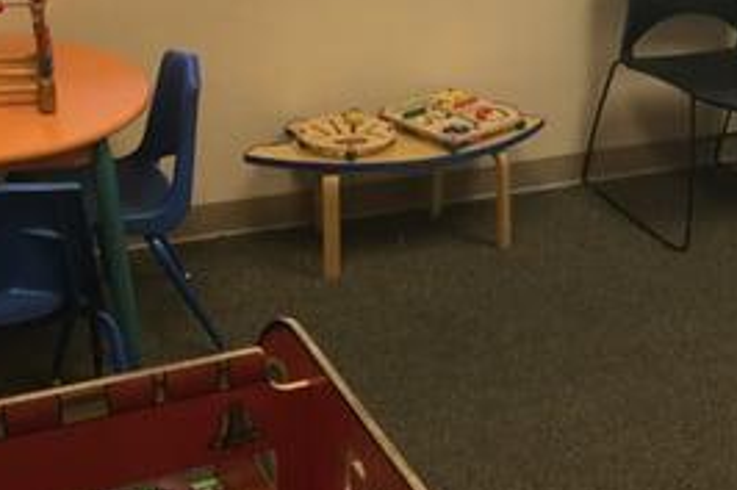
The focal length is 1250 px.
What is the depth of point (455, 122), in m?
3.245
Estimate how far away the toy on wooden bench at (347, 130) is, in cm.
310.7
